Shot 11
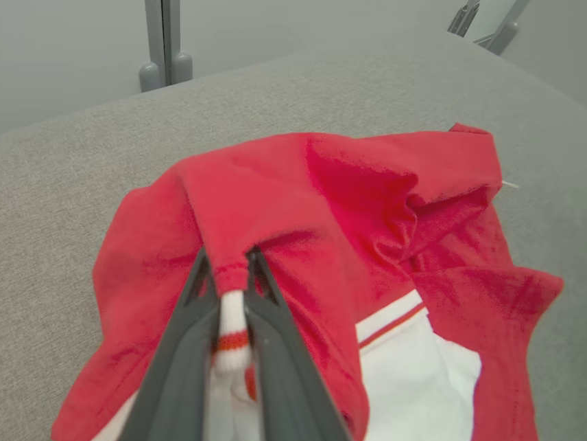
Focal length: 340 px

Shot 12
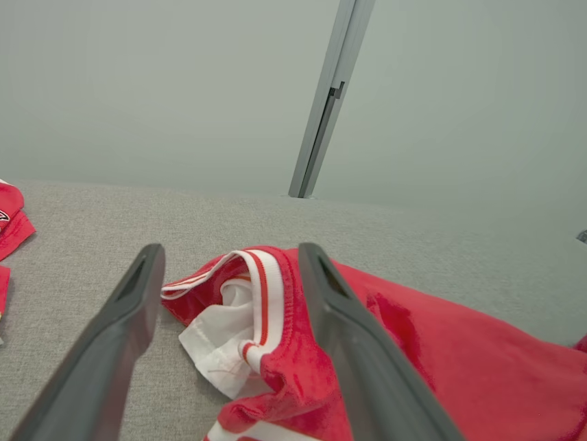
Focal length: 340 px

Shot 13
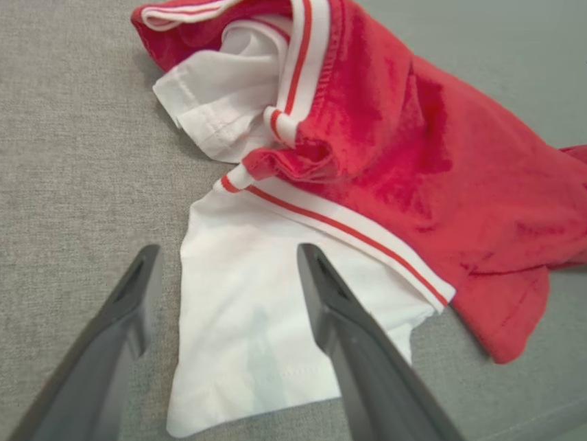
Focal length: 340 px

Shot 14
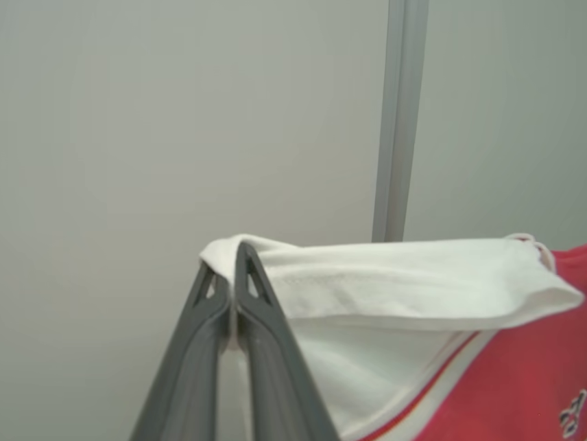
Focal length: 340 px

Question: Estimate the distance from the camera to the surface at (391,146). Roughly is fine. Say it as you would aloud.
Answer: Fifty-three centimetres

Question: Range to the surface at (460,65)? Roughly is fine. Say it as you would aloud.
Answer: Fifty-three centimetres

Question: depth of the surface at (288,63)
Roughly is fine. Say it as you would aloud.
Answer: Forty-three centimetres

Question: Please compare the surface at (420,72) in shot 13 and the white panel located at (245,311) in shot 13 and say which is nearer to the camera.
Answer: The white panel located at (245,311) in shot 13

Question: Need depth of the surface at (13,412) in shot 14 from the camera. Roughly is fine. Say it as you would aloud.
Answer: Thirty-six centimetres

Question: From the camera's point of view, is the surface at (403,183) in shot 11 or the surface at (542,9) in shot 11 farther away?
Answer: The surface at (542,9) in shot 11

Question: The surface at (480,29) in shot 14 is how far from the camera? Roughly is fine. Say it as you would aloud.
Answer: Fifty-two centimetres

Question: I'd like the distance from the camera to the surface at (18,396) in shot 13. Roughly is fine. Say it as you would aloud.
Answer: Eleven centimetres

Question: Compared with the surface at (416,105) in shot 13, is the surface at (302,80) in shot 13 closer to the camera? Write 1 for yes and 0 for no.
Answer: 1

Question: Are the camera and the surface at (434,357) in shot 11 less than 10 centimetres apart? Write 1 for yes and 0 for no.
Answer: 0

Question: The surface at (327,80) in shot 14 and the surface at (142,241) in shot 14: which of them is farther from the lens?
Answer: The surface at (327,80) in shot 14

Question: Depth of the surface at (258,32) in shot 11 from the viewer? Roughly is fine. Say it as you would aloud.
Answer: Seventy-one centimetres

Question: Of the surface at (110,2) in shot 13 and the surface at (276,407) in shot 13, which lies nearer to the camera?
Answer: The surface at (276,407) in shot 13

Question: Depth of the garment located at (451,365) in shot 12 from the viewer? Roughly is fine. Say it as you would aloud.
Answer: Twenty-two centimetres

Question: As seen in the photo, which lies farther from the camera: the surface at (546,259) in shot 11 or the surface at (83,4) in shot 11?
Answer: The surface at (83,4) in shot 11

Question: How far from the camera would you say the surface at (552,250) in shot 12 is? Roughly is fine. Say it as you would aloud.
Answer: Fifty-five centimetres

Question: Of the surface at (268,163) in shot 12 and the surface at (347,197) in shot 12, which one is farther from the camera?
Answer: The surface at (347,197) in shot 12

